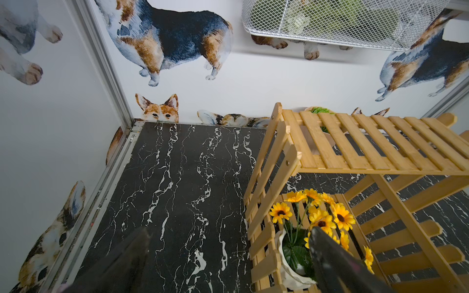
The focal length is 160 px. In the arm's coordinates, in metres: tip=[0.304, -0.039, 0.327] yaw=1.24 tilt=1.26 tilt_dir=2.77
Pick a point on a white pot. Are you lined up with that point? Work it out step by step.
White pot: pixel (295, 282)
Going straight down, the gripper lands: below the image
Error right in the image: about 0.132 m
Error up in the image: about 0.006 m
Image right, in the arm's axes = (cos(yaw), sin(yaw)) = (cos(1.24), sin(1.24)) = (0.325, 0.946)
Image up, in the arm's axes = (-sin(yaw), cos(yaw)) = (-0.946, 0.325)
Move = error right * image right + error up * image up = 0.132 * (0.325, 0.946) + 0.006 * (-0.946, 0.325) = (0.037, 0.127) m
New position = tip + move = (0.304, -0.039) + (0.037, 0.127) = (0.341, 0.088) m
Distance to move = sqrt(0.037^2 + 0.127^2) = 0.132 m
Lined up (within 0.02 m)? 0.132 >= 0.02, so no
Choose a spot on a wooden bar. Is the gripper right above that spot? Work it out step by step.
Wooden bar: pixel (367, 148)
Going straight down, the gripper lands: below the image
Error right in the image: about 0.181 m
Error up in the image: about 0.113 m
Image right, in the arm's axes = (cos(yaw), sin(yaw)) = (cos(1.24), sin(1.24)) = (0.325, 0.946)
Image up, in the arm's axes = (-sin(yaw), cos(yaw)) = (-0.946, 0.325)
Move = error right * image right + error up * image up = 0.181 * (0.325, 0.946) + 0.113 * (-0.946, 0.325) = (-0.048, 0.208) m
New position = tip + move = (0.304, -0.039) + (-0.048, 0.208) = (0.256, 0.169) m
Distance to move = sqrt((-0.048)^2 + 0.208^2) = 0.213 m
Lined up (within 0.02 m)? 0.213 >= 0.02, so no
